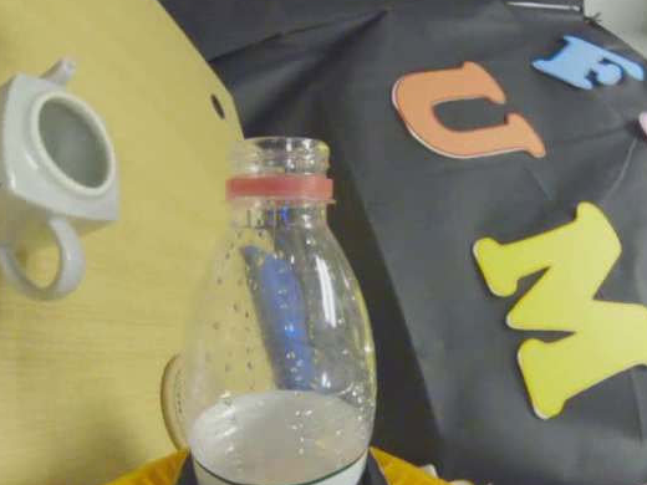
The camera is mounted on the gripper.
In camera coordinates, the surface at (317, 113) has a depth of 89.9 cm.
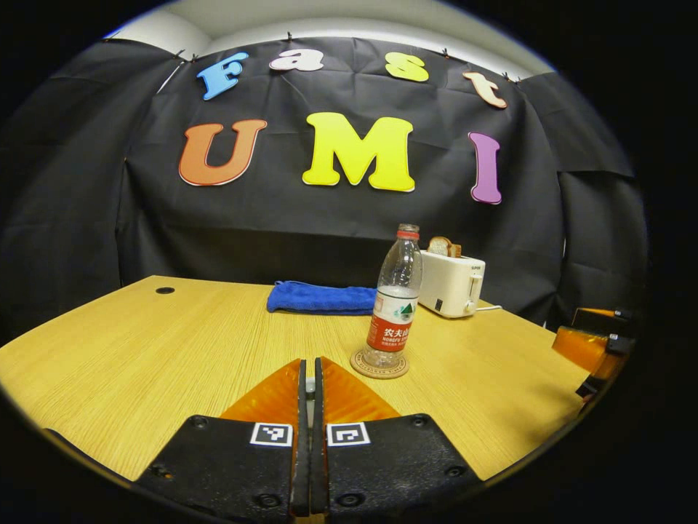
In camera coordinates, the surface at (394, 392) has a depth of 24.3 cm.
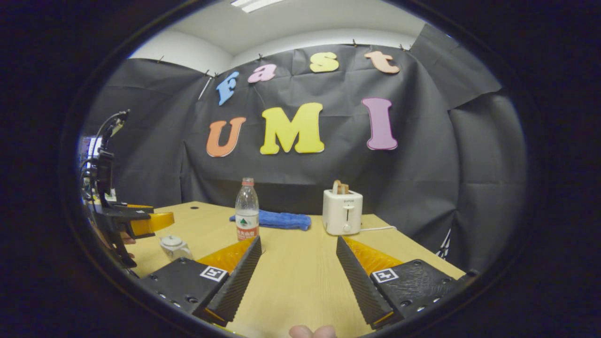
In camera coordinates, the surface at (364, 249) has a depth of 10.8 cm.
